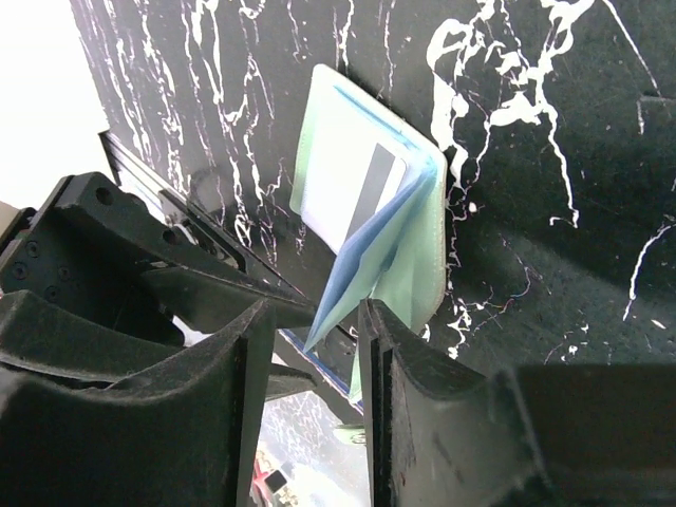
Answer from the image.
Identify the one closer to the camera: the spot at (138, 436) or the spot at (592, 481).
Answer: spot at (592, 481)
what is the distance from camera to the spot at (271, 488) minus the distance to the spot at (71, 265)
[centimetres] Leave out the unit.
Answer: 58.0
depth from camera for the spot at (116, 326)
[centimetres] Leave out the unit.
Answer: 18.1
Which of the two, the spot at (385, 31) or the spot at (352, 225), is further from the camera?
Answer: spot at (352, 225)
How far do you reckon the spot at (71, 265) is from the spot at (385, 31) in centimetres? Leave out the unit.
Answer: 16.3
